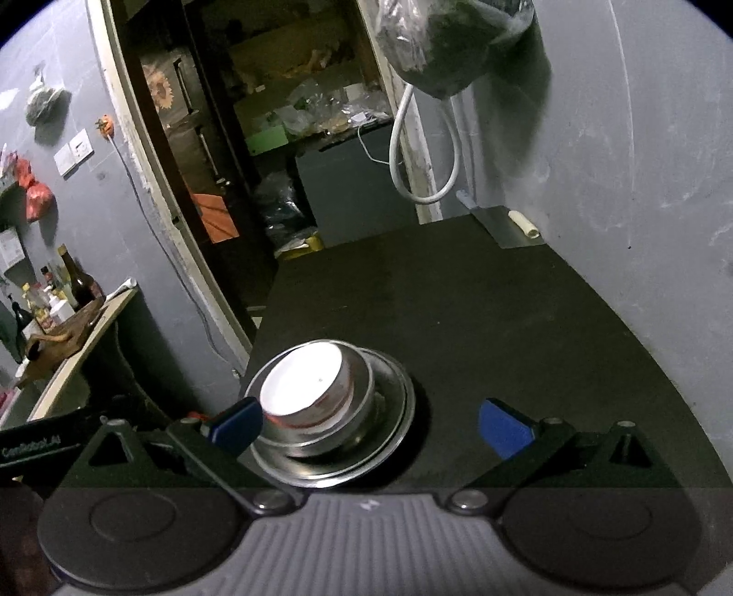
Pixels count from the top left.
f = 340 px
Is the spot at <449, 85> in front of the spot at <162, 114>, as seen from the camera? (Y/N) Y.
Distance from the spot at <381, 121> to the spot at <610, 261>? I need it in inches. 42.2in.
In this image, which is closer: the spot at <308, 115> or the spot at <381, 121>? The spot at <381, 121>.
How far away from the viewer does the spot at <391, 250> sit? I need it in inches. 23.6in.
So how far away from us is the spot at <610, 261> in this picture? I need it in inches. 12.9in.
